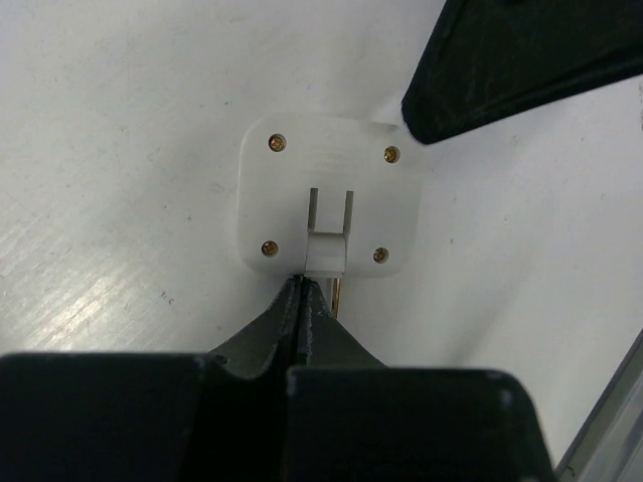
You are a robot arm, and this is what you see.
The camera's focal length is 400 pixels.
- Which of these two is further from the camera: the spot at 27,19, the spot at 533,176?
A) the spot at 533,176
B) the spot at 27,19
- A
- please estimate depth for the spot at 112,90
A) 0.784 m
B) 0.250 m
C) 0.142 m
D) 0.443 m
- C
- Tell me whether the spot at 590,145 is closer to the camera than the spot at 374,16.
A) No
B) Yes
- A
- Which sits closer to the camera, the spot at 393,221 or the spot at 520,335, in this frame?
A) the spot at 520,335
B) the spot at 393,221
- B
